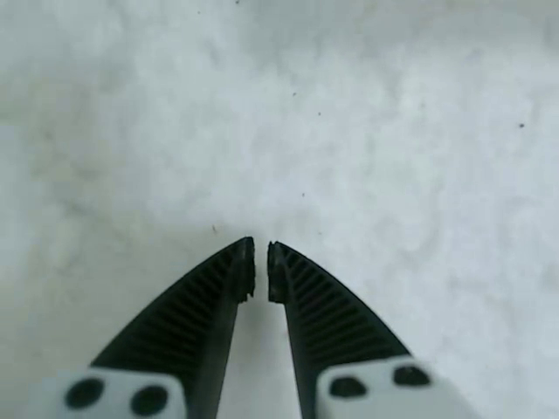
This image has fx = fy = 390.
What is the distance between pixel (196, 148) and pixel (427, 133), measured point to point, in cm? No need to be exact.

8 cm

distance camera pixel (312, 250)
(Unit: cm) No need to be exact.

13 cm

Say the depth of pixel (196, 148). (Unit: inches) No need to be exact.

5 in

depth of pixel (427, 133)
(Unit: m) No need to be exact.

0.13 m

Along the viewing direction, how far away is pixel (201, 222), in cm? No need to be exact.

13 cm

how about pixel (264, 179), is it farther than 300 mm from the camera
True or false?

false

